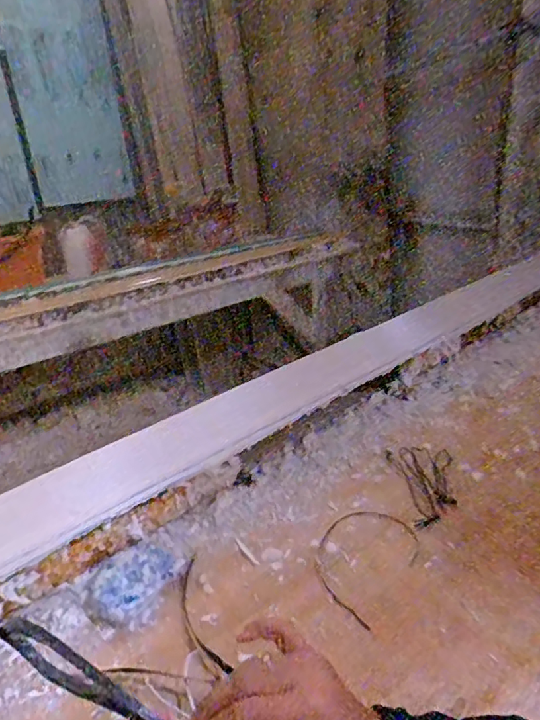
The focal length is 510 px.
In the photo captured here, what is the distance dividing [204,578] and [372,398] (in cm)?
41.8

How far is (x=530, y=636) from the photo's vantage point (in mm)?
455

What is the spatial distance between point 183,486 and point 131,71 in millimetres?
2045

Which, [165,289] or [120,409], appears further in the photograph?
[120,409]

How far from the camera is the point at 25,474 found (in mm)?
2164

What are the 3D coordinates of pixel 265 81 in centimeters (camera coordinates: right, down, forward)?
(-1.7, -110.7, 203.8)

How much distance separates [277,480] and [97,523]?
23.1cm

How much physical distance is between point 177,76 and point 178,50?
0.10 meters

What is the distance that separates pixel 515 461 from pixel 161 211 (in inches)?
67.91

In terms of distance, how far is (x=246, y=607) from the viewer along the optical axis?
0.50m

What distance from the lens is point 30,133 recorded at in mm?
2013

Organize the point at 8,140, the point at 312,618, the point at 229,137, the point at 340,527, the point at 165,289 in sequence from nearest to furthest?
1. the point at 312,618
2. the point at 340,527
3. the point at 165,289
4. the point at 8,140
5. the point at 229,137

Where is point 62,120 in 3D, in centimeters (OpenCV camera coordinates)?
(-83.7, -96.5, 206.6)

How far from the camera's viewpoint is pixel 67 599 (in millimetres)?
512

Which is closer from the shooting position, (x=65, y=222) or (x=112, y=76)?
(x=65, y=222)

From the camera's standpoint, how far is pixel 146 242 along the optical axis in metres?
2.10

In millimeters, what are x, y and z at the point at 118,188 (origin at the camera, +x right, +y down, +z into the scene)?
(-665, -756, 2253)

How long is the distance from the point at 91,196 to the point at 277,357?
105.5cm

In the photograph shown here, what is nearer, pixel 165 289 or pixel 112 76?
pixel 165 289

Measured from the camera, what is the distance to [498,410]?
79.8cm

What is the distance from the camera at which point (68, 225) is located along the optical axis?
1.77 m

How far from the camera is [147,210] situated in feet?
6.89

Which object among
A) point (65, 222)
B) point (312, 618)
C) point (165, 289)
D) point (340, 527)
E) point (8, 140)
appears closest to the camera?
point (312, 618)
